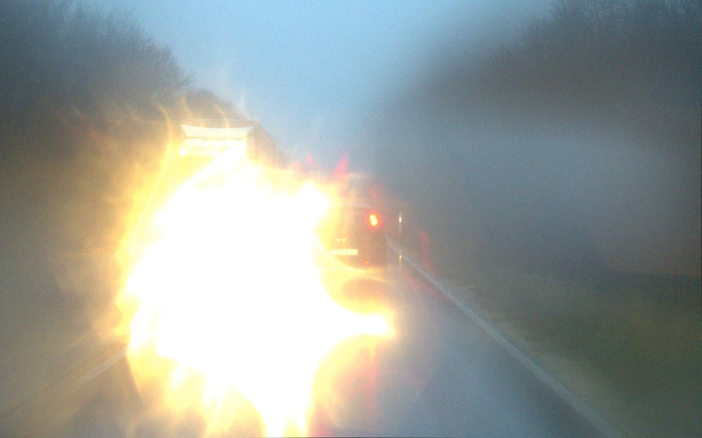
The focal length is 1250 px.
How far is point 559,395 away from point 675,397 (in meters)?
1.01

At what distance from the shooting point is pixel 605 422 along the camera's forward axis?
28.5 ft

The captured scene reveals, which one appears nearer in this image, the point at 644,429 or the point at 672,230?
the point at 644,429

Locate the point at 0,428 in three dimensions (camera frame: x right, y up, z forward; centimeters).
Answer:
(-228, -139, 821)

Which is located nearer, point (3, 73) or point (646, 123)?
point (646, 123)

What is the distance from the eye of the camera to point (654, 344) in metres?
12.4

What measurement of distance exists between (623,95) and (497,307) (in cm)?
1907

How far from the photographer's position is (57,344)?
12783 millimetres

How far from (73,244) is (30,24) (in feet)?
23.0

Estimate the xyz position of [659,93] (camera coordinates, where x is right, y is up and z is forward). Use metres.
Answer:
(8.19, 3.17, 33.09)

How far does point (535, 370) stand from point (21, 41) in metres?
30.6

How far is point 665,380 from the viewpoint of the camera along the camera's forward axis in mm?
10229

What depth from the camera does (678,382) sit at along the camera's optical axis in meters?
9.98

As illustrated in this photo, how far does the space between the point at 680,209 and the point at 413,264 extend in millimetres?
6942

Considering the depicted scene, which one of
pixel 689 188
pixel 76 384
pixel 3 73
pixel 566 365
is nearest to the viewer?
pixel 76 384

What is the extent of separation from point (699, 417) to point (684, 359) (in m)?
1.93

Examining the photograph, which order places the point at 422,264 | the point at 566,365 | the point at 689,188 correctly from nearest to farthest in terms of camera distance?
the point at 566,365 < the point at 422,264 < the point at 689,188

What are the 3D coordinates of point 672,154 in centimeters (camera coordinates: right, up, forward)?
(737, 135, 2853)

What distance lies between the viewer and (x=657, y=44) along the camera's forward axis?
34.7 meters

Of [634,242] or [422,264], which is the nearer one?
[422,264]

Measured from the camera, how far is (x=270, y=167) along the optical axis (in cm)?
4344

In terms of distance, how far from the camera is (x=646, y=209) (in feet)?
89.3

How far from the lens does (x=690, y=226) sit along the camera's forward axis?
26.9m
